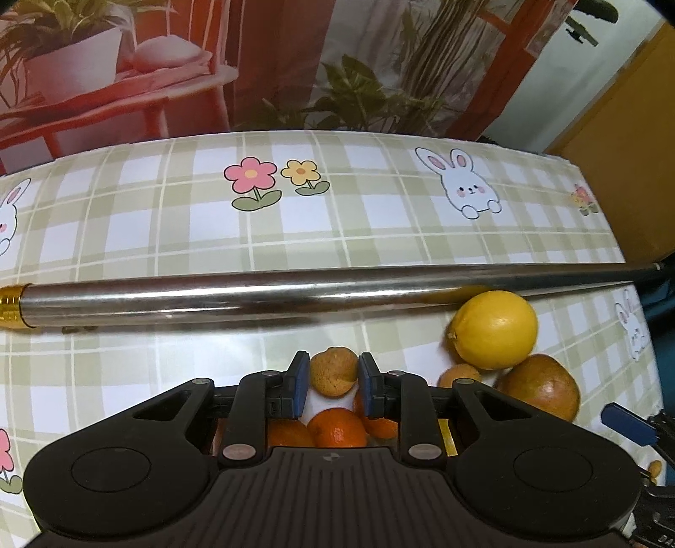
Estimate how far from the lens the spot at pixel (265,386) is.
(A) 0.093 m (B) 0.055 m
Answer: (A)
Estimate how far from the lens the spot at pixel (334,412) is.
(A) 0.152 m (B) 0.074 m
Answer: (A)
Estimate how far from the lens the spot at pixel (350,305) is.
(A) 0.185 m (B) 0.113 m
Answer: (A)
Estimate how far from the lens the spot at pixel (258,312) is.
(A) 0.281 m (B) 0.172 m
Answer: (B)
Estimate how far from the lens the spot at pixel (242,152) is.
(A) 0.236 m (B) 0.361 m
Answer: (A)
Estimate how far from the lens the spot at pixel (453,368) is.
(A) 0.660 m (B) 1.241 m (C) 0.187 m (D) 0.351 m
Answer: (C)
